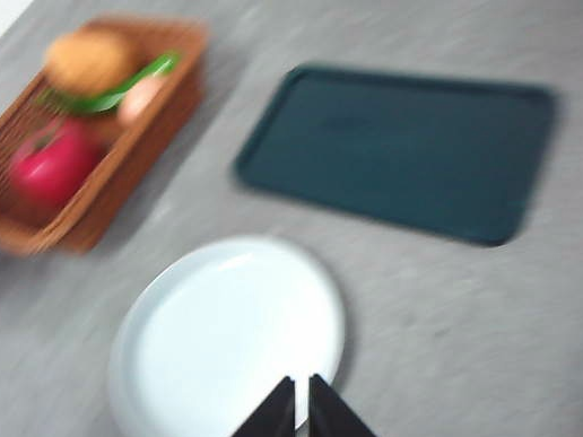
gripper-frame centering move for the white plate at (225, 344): 5.9 centimetres to the left, 13.1 centimetres down
